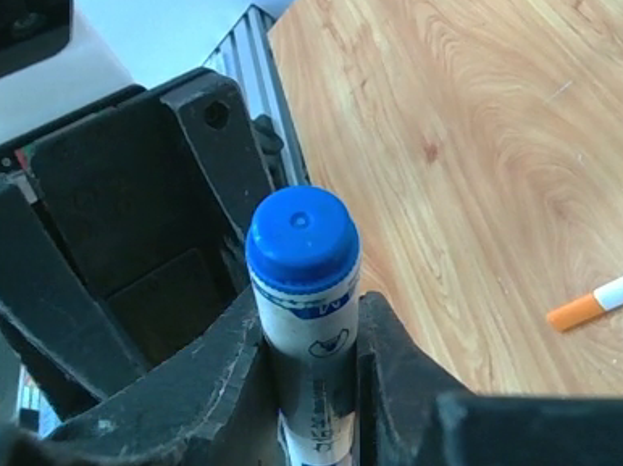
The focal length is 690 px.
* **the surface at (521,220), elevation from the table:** 0.0 cm
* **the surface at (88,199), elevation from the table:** 27.4 cm
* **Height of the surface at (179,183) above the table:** 25.3 cm
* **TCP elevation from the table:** 24.2 cm
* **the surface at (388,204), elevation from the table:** 0.0 cm
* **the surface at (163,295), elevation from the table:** 24.4 cm
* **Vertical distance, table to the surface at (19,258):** 28.8 cm
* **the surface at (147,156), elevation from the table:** 26.4 cm
